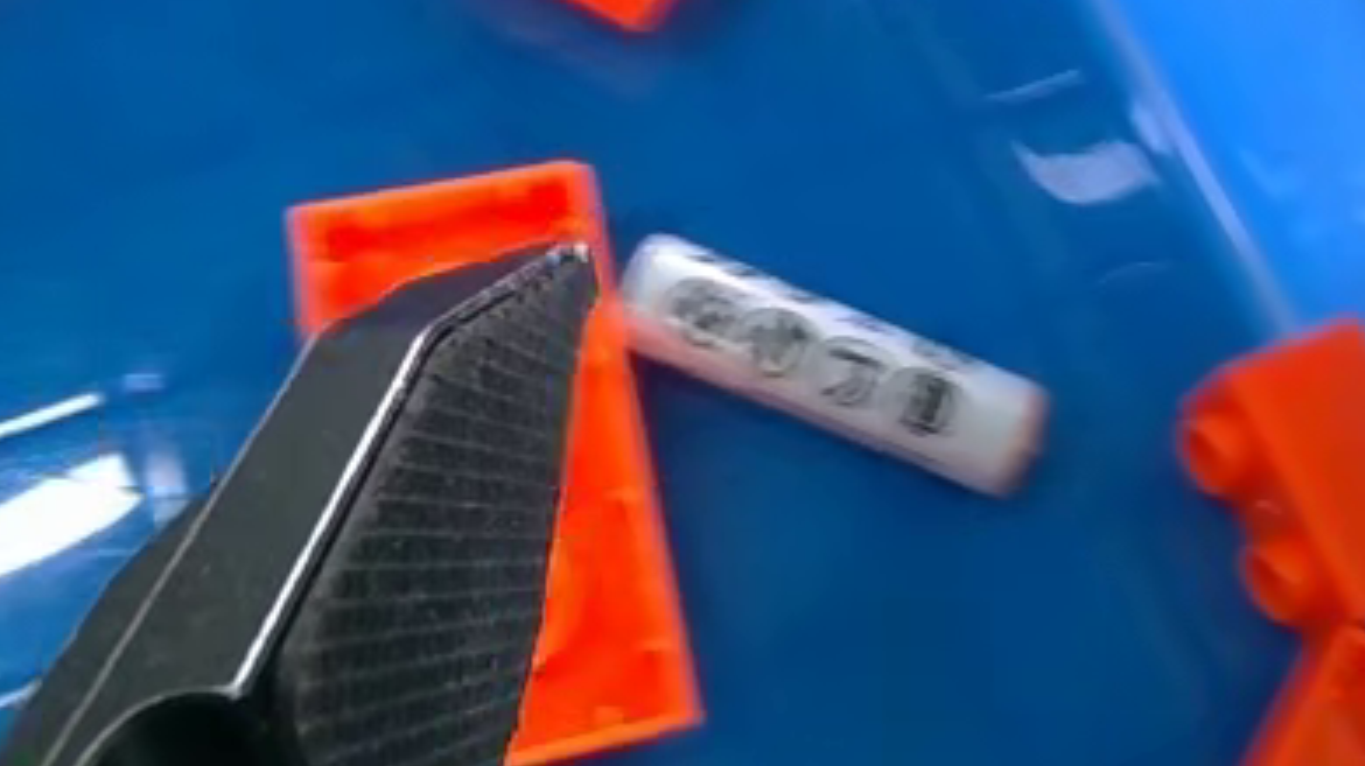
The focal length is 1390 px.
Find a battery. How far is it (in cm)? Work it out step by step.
Pixel: (831, 362)
Opposite edges: (625, 283), (1037, 450)
Span in pixels = √((1037 - 625)² + (450 - 283)²) = 445 px
Physical span ≈ 4.9 cm
Depth = focal length · physical span / span in pixels = 1390 · 4.9 / 445 = 15.3 cm
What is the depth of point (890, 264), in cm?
16.4
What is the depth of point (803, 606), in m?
0.143
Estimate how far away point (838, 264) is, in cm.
16.2
